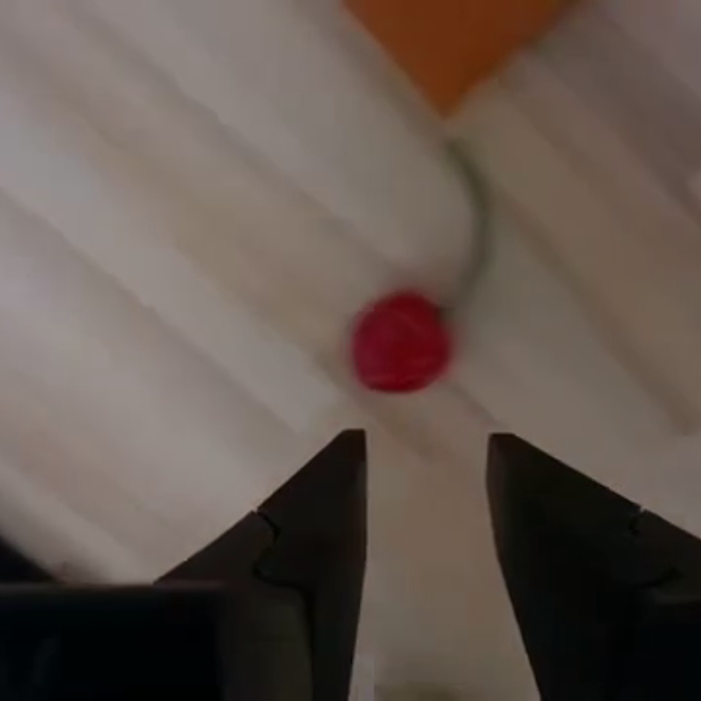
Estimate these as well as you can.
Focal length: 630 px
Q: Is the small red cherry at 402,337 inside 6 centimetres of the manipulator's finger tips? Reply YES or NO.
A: YES.
